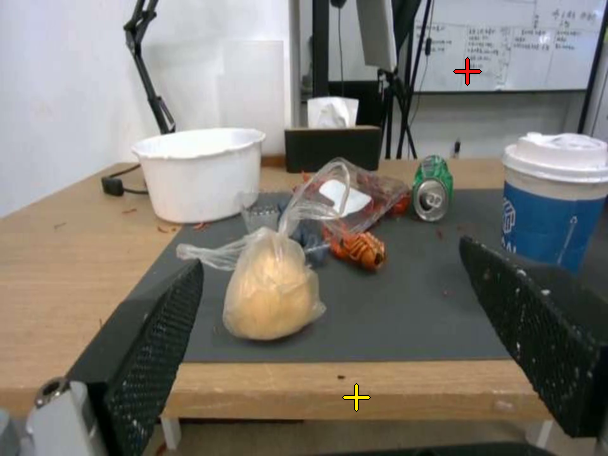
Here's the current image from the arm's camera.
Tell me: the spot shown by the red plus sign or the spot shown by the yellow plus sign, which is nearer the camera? the spot shown by the yellow plus sign
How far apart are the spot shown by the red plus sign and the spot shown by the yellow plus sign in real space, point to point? approximately 105.5 inches
